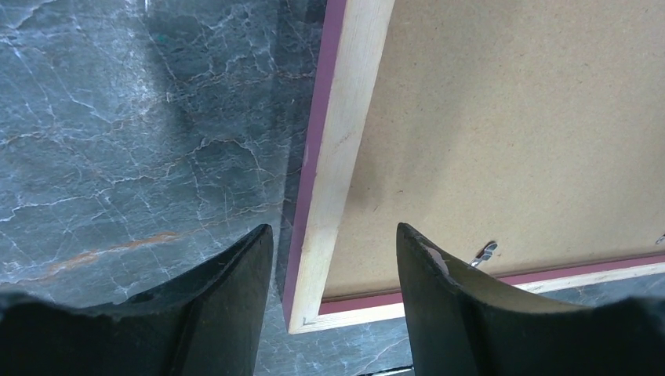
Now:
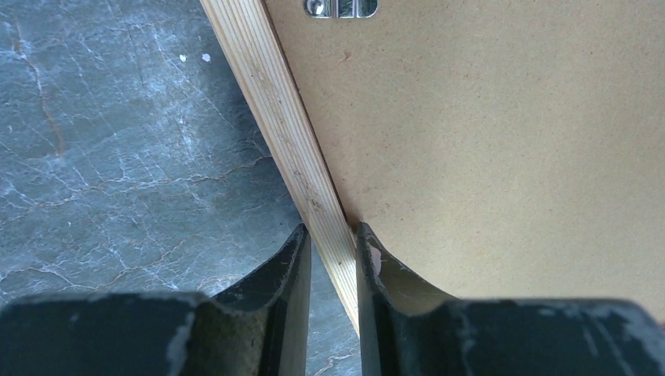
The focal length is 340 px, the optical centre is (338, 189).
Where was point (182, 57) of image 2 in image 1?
out of view
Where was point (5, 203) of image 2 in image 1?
[252, 63]
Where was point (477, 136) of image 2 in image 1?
[613, 102]
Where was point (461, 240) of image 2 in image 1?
[558, 192]
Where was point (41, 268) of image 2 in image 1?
[243, 143]
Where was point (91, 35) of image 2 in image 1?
out of view
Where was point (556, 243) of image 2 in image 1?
[611, 208]
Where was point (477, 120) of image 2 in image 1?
[621, 88]
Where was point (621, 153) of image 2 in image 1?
out of view
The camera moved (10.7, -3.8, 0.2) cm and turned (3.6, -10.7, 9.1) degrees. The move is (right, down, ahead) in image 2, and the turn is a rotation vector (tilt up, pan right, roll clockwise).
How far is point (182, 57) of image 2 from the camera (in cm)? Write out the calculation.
Same point in image 1: out of view, so can't triangulate
Estimated depth: about 11.2 cm
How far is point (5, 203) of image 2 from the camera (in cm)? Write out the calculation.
Same point in image 1: (252, 63)
Lens distortion: small
Without the rotation = (252, 63) rotated by (-3.6, 10.7, -9.1) degrees = (302, 100)
Disparity in x = 302 - 5 = 297 px
Pixels from centre = 302 - 338 = -36 px
Depth = (focal length * move right - pixels from centre * move ahead) / disparity = (340 * 10.7 - (-36) * 0.2) / 297 = (3638 - (-7.2)) / 297 = 3645.2 / 297 = 12.3 cm
